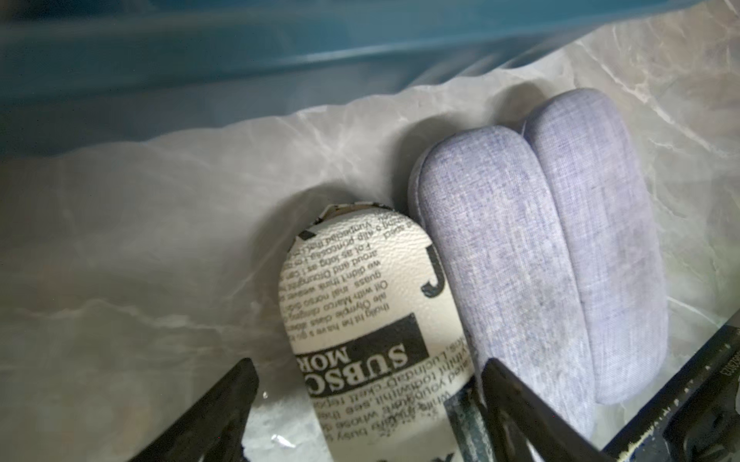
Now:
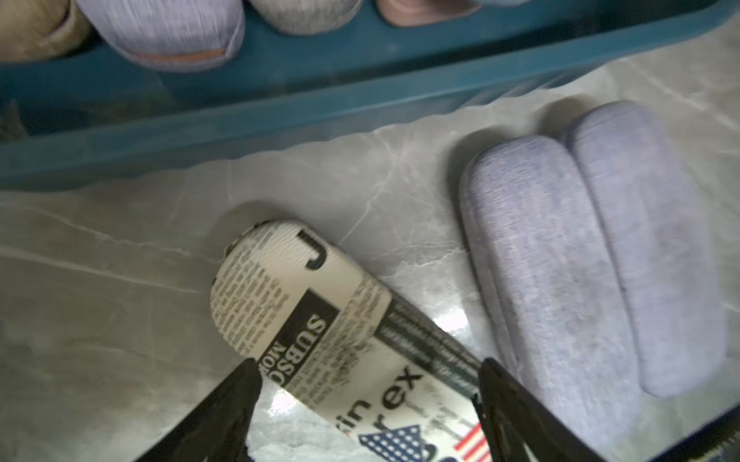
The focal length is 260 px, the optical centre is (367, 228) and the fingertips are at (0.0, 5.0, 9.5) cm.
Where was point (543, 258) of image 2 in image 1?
[507, 280]
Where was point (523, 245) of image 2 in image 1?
[485, 265]
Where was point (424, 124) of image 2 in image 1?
[365, 106]
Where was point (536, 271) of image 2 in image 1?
[500, 297]
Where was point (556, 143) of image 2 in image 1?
[519, 137]
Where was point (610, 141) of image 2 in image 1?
[574, 136]
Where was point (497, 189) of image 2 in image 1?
[454, 196]
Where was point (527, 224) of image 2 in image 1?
[489, 239]
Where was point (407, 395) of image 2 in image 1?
out of view
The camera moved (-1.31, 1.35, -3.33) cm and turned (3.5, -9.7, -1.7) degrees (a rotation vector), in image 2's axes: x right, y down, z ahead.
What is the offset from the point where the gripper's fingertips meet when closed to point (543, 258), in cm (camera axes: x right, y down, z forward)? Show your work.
Same point in image 1: (507, 280)
Lens distortion: small
Corrected for the turn = (507, 280) rotated by (-3.5, 9.7, 1.7) degrees = (571, 309)
Parallax in y = 309 − 258 = 51 px
Pixels from centre = 309 − 228 = 81 px
Depth = (focal length × move down − pixels from centre × move ahead) / parallax = (260 × 1.35 − 81 × (-3.33)) / 51 = (351 − (-269.73)) / 51 = 620.73 / 51 = 12.2 cm
Right of the camera = (x − centre x) × depth / focal length = (543 − 367) × 12.2 / 260 = 8.3 cm
Down from the camera = (y − centre y) × depth / focal length = (258 − 228) × 12.2 / 260 = 1.4 cm
From the fingertips = (right, down, depth) − fingertips = (8.3, 1.4, 12.2) − (0.0, 5.0, 9.5) = (8.3, -3.6, 2.7) cm
If I closed now, would that point be between the fingertips? no
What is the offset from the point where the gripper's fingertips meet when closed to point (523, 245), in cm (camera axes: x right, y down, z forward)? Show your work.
Same point in image 1: (485, 265)
Lens distortion: small
Corrected for the turn = (485, 265) rotated by (-3.5, 9.7, 1.7) degrees = (543, 291)
Parallax in y = 291 − 245 = 46 px
Pixels from centre = 291 − 228 = 63 px
Depth = (focal length × move down − pixels from centre × move ahead) / parallax = (260 × 1.35 − 63 × (-3.33)) / 46 = (351 − (-209.79)) / 46 = 560.79 / 46 = 12.2 cm
Right of the camera = (x − centre x) × depth / focal length = (523 − 367) × 12.2 / 260 = 7.3 cm
Down from the camera = (y − centre y) × depth / focal length = (245 − 228) × 12.2 / 260 = 0.8 cm
From the fingertips = (right, down, depth) − fingertips = (7.3, 0.8, 12.2) − (0.0, 5.0, 9.5) = (7.3, -4.2, 2.7) cm
If I closed now, would that point be between the fingertips? no
